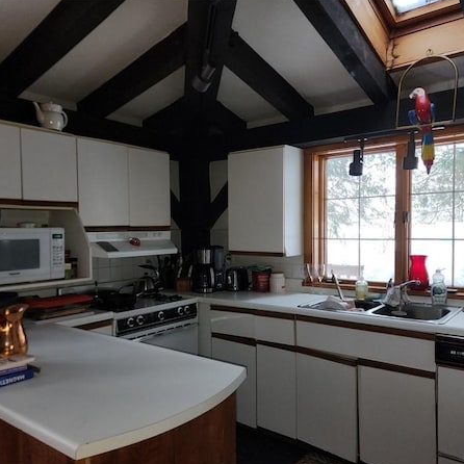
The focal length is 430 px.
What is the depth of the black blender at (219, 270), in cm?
350.0
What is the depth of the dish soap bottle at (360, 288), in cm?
300.4
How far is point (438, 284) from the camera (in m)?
2.69
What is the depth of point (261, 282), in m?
3.46
